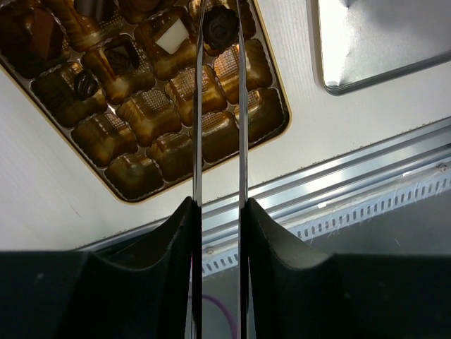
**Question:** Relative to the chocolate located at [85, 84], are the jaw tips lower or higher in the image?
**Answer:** lower

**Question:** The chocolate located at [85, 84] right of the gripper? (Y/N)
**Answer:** N

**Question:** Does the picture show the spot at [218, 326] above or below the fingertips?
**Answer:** below

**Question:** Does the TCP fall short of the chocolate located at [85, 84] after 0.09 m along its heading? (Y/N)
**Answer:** Y

